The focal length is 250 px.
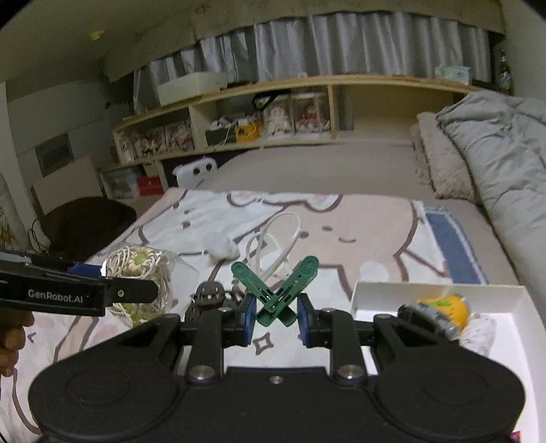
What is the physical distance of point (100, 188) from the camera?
1.548 m

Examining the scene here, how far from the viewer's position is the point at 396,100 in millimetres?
1037

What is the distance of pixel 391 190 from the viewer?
664 millimetres

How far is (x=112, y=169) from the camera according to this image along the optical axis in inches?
58.95

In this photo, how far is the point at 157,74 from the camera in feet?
4.301

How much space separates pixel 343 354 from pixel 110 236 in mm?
1291

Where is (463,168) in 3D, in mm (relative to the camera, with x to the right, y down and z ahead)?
(528, -198, 566)

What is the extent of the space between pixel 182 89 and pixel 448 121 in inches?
44.56

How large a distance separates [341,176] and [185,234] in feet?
1.598

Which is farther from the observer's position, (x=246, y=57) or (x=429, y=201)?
(x=246, y=57)

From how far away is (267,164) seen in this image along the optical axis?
91.5 centimetres

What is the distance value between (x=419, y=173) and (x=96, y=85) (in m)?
2.766

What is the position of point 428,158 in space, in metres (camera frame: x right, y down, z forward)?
(0.463, -0.245, 0.663)

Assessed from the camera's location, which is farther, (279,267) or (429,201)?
(429,201)

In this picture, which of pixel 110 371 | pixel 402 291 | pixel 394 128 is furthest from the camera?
pixel 394 128

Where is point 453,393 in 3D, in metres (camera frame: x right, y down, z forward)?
(0.040, 0.036, 0.040)

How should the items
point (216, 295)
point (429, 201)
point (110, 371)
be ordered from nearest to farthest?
point (110, 371)
point (216, 295)
point (429, 201)

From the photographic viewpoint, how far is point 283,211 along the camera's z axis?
0.578m

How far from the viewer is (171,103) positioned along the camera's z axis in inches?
42.79

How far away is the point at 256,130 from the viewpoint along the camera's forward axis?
119.2 centimetres

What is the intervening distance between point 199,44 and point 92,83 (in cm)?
143.6

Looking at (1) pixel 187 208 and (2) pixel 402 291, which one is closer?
(2) pixel 402 291

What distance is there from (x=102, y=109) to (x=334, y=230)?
2.642 m
